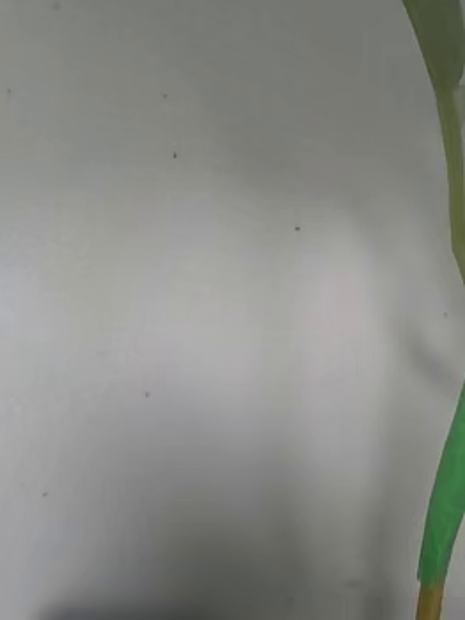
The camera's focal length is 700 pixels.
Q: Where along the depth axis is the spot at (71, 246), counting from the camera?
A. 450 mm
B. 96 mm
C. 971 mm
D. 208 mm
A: B
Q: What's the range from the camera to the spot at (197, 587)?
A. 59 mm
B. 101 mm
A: B
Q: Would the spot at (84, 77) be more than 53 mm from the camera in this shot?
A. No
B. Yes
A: B
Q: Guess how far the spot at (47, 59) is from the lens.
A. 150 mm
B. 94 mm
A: B
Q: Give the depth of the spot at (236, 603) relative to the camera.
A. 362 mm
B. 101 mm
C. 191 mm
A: B
